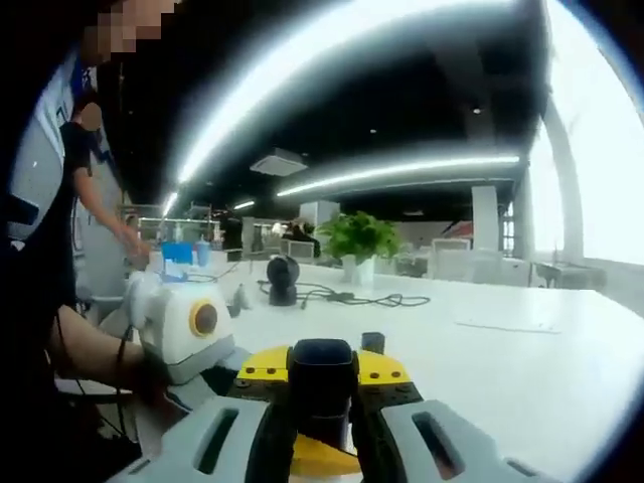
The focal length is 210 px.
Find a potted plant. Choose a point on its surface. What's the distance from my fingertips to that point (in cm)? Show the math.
Where the fingertips would meet: pixel (349, 335), depth ≈ 12.8 cm
Potted plant: pixel (360, 238), depth ≈ 85.8 cm
Forward = object depth - fingertip depth = 85.8 - 12.8 = 73.0 cm
Right of the fingertips ≈ 10.7 cm
Down from the fingertips ≈ -9.2 cm
Total distance = √(forward² + right² + down²) = √(73.0² + 10.7² + (-9.2)²) = 74.4 cm
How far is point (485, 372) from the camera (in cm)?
21.3
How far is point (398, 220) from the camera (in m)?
5.09
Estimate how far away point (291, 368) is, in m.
0.09
